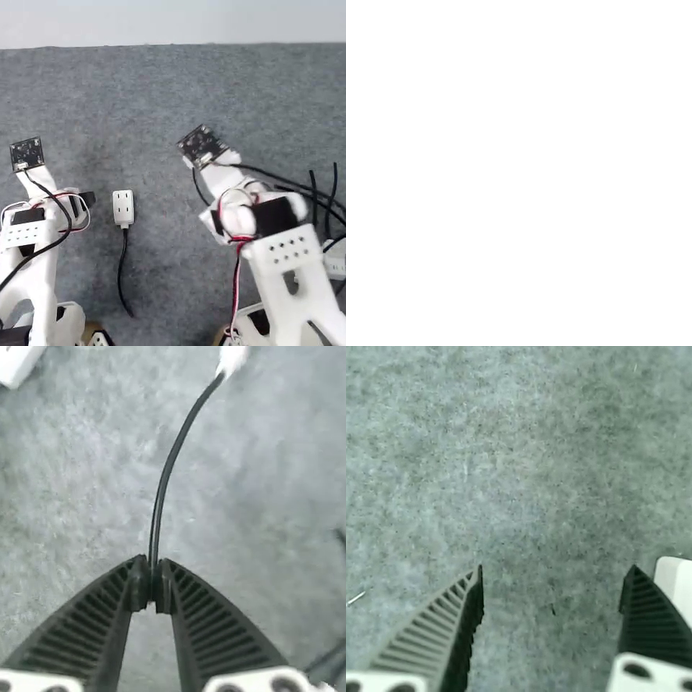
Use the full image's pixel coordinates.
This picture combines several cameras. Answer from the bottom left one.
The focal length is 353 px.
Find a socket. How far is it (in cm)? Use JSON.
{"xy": [4, 347], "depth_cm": 19.8}
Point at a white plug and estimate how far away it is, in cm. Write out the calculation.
Location: (235, 347)
Edges: (219, 348), (248, 353)
Span in pixels = √((248 − 219)² + (353 − 348)²) = 29 px
Physical span ≈ 2.0 cm
Distance = focal length × physical span ÷ span in pixels = 353 × 2.0 ÷ 29 = 24.3 cm
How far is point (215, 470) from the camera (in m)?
0.237
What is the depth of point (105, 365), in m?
0.222
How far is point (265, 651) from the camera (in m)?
0.086
